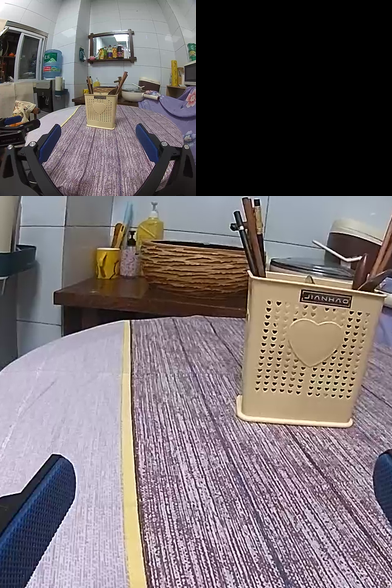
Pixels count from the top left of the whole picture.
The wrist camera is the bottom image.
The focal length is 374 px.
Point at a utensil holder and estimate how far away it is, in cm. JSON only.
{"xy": [311, 356], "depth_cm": 37.6}
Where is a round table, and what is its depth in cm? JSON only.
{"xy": [286, 516], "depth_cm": 25.9}
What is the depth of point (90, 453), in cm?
30.4
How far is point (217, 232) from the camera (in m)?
1.355
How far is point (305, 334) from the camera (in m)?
0.368
